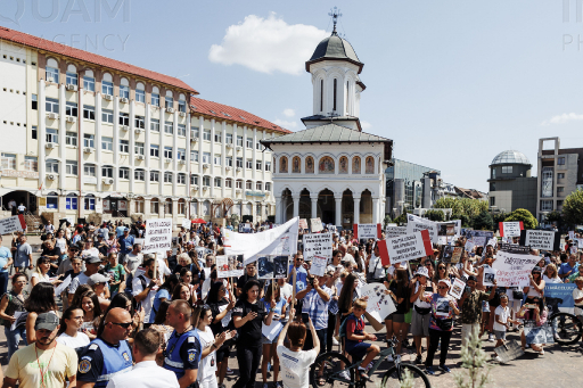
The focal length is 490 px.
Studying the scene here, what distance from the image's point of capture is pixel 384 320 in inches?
354

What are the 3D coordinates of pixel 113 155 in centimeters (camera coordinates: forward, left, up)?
(5461, 1862, 388)

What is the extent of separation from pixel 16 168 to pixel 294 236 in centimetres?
4423

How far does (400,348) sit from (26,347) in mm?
6703

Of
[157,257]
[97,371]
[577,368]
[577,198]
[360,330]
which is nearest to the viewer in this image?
[97,371]

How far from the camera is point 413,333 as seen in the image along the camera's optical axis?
348 inches

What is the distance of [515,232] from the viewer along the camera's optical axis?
18.1 meters

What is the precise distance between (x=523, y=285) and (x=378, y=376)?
13.7ft

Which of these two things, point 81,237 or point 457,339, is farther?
point 81,237

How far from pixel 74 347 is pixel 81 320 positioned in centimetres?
30

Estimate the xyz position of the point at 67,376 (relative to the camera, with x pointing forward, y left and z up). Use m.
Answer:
(4.57, 2.03, -1.68)

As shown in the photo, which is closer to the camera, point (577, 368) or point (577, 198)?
point (577, 368)

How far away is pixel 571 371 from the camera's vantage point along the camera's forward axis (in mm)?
8316

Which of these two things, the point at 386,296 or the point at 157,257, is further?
the point at 157,257

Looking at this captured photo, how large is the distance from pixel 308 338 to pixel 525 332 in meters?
6.56

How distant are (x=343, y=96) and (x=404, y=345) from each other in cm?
5470

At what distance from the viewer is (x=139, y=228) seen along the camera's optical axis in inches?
1188

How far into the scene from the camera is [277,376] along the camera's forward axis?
8.13 metres

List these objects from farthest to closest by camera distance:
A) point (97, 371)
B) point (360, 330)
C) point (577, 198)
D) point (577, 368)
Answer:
1. point (577, 198)
2. point (577, 368)
3. point (360, 330)
4. point (97, 371)

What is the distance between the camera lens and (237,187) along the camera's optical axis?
6837cm

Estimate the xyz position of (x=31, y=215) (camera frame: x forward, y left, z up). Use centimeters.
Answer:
(4546, 2259, -210)

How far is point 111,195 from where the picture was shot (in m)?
53.6

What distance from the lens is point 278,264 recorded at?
1031 cm
